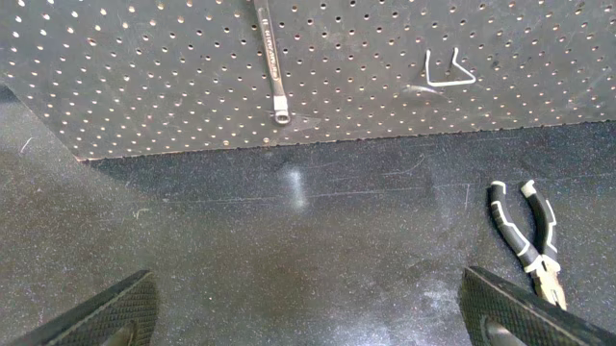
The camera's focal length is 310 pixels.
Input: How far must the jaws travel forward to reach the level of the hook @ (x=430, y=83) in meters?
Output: roughly 0.278 metres
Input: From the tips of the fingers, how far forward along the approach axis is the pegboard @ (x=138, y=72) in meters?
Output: roughly 0.255 metres
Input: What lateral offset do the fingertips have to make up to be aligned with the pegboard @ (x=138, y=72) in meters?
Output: left 0.188 metres
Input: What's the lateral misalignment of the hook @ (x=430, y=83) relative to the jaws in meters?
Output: right 0.120 metres
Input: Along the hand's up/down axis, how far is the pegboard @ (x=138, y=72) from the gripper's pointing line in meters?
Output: up 0.024 metres
